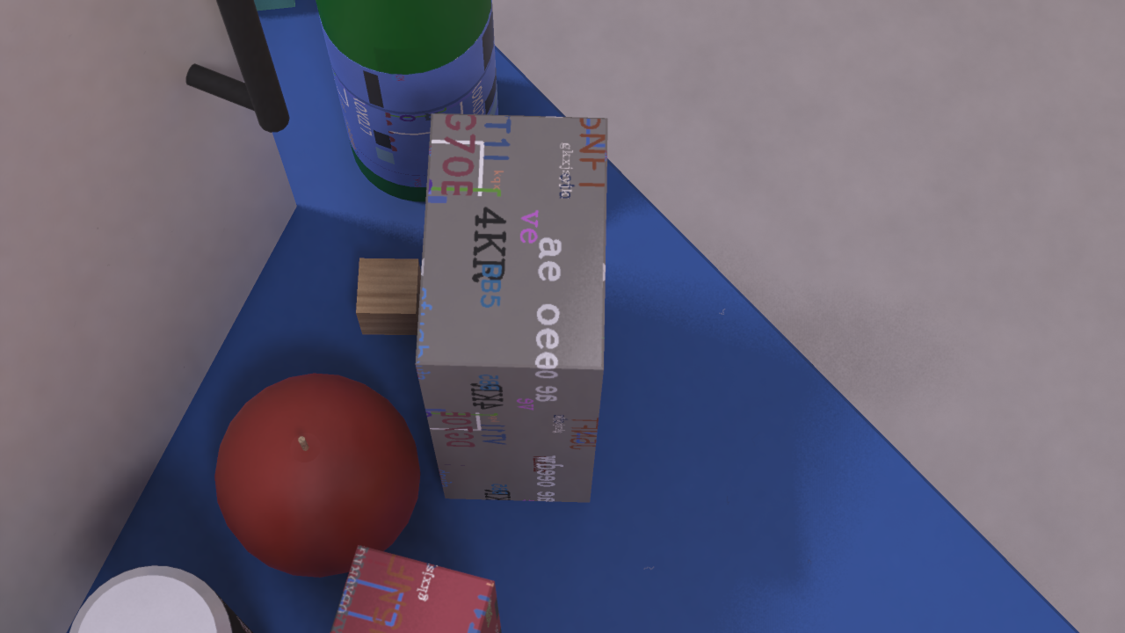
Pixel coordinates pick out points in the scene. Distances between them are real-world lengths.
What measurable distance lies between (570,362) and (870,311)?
986 millimetres

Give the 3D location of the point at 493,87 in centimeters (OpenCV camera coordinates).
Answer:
(-2.9, -9.7, 66.7)

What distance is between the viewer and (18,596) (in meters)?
0.574

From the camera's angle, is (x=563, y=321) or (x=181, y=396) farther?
(x=181, y=396)

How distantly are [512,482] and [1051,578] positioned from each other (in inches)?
34.11

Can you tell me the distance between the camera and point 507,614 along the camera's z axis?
64.2 cm

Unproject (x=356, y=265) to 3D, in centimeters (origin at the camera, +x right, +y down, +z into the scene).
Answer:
(-9.1, -2.2, 69.8)

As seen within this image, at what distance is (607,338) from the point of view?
0.687 m

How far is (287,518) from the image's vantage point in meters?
0.588

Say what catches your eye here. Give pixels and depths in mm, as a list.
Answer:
- box (514, 303): 513 mm

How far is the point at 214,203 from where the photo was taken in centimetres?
61.0

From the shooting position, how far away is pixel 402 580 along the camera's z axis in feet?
1.499

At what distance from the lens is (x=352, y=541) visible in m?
0.596

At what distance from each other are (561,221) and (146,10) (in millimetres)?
148

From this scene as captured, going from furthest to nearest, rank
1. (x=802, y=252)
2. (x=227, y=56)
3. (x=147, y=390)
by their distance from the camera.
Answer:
(x=802, y=252), (x=147, y=390), (x=227, y=56)

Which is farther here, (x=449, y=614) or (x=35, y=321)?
(x=35, y=321)

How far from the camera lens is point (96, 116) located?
49.1 cm

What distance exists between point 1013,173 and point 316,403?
3.473 feet
